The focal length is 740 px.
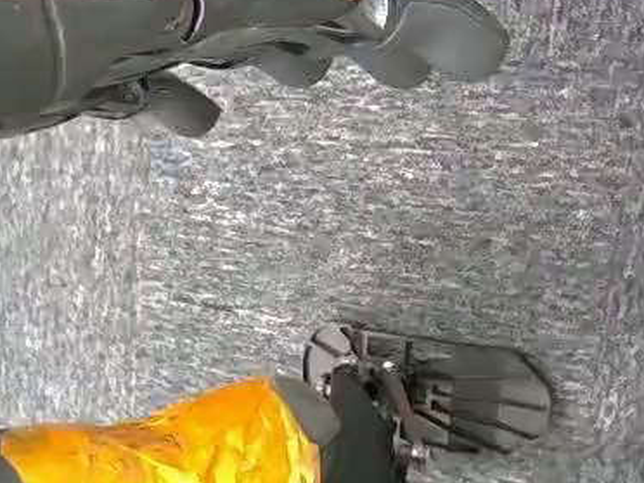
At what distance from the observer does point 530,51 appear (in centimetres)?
61.0

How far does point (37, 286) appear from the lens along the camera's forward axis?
2.929ft

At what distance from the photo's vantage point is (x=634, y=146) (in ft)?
1.893

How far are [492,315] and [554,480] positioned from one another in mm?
149

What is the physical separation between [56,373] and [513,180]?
58.8cm

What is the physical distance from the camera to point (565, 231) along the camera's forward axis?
1.982 ft

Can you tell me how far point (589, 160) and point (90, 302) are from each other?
562mm

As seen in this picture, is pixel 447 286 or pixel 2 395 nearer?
pixel 447 286

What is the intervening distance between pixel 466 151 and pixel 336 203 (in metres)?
0.131

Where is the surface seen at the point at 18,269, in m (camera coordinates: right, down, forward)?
(-0.373, 0.035, 0.905)

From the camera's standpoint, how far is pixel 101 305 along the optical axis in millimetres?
846

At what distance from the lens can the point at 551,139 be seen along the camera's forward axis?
1.987 feet

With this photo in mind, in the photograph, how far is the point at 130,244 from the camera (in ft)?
2.690

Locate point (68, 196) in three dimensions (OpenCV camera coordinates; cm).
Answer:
(-29.4, -5.1, 86.0)

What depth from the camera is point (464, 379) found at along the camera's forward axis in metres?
0.640

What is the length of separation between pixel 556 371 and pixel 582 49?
0.260 meters

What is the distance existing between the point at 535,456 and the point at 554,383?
2.63 inches

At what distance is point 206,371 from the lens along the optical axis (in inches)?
30.78

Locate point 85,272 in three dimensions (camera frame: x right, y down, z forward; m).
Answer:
(-0.274, 0.037, 0.855)

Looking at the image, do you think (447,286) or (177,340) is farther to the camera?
(177,340)
